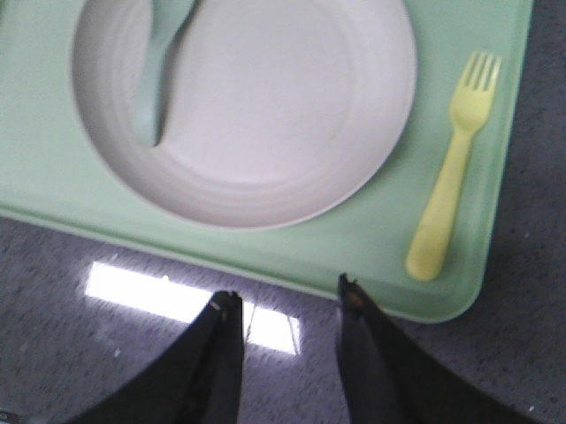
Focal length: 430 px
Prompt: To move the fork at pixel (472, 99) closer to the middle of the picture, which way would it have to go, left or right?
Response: left

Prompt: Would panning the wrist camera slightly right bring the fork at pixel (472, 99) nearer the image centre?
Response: yes

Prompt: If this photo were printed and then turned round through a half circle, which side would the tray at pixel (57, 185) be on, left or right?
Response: right

